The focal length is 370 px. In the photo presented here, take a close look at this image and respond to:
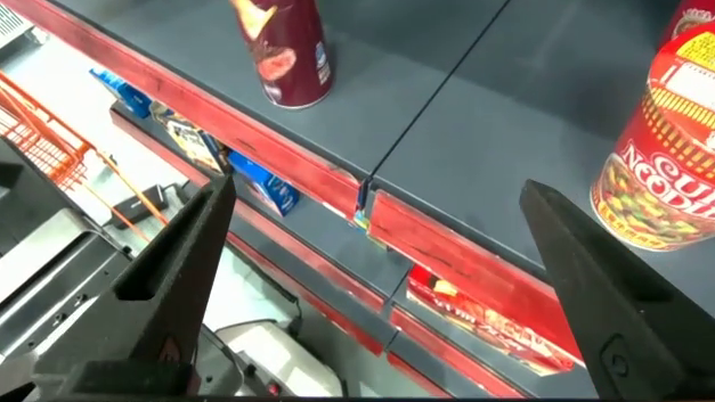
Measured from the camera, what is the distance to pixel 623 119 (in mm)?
294

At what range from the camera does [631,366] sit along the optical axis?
0.247 ft

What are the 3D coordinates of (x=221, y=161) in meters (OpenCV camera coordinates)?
(-0.269, -0.080, 0.749)

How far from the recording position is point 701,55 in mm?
182

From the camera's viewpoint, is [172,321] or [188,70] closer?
[172,321]

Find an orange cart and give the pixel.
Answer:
[37,144]

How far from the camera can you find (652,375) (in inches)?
2.74

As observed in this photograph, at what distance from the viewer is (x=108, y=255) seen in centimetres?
41.7

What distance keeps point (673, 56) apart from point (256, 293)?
107.5 centimetres

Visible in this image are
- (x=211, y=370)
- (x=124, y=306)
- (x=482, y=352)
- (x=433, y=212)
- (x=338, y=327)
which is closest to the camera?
(x=124, y=306)

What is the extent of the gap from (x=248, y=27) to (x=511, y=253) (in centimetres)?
24.3

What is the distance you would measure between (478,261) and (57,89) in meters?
2.04

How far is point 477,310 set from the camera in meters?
0.52

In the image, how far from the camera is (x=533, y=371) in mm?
575

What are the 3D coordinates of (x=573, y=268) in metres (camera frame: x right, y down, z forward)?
(0.054, 0.017, 0.094)

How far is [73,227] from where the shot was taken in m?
0.41

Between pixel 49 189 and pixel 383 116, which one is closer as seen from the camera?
pixel 383 116

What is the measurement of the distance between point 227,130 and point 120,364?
33.0 cm
